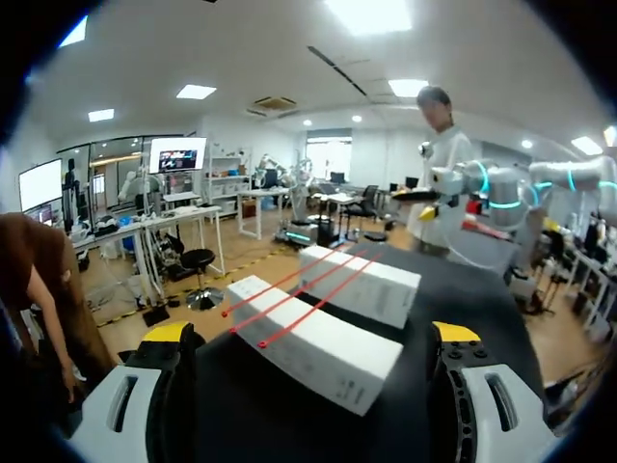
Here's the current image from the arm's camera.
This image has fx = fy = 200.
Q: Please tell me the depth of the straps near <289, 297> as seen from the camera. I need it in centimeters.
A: 30.2
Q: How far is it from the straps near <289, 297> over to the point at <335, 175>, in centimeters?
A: 563.1
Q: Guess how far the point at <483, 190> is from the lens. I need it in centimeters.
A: 44.9
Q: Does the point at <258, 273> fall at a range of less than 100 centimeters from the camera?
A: Nope
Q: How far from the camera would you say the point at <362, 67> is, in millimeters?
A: 1914
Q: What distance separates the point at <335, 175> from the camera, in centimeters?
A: 557.0
